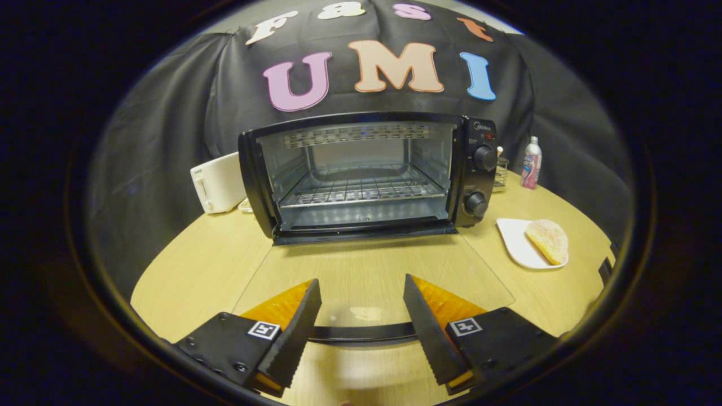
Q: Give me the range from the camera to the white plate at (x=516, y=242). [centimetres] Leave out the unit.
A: 21.9
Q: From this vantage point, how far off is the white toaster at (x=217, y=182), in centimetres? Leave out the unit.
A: 36.1
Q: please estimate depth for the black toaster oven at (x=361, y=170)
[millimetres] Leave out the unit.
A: 440
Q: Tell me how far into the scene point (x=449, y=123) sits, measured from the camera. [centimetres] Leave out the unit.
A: 18.8
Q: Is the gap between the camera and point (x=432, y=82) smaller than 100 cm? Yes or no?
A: Yes.
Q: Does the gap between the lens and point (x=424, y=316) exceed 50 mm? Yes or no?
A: Yes.
